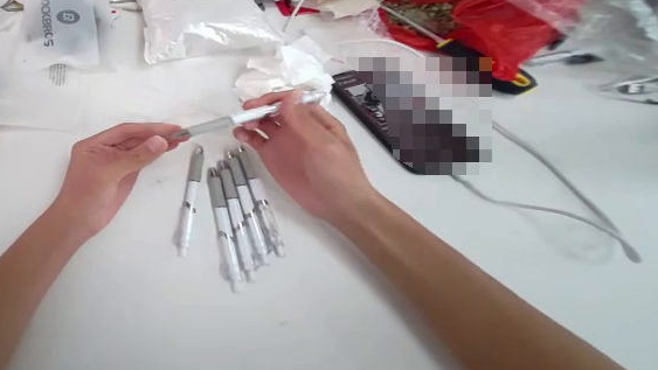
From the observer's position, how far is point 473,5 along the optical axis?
511 millimetres

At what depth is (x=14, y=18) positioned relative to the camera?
33.9 centimetres

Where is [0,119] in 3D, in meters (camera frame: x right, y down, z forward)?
(-0.321, -0.073, 0.292)

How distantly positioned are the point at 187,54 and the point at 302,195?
255 millimetres

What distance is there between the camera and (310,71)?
441 mm

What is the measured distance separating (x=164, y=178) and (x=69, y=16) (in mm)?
299

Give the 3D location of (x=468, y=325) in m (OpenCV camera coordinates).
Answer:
(0.079, 0.124, 0.387)

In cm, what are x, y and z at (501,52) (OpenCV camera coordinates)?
(17.2, -19.1, 50.6)

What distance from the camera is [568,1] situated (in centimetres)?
52.0

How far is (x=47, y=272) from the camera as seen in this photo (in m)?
0.276

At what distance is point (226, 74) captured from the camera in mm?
443

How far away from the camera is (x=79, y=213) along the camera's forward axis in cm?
27.2

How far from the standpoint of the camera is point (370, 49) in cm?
51.5

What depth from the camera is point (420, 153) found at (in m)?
0.511
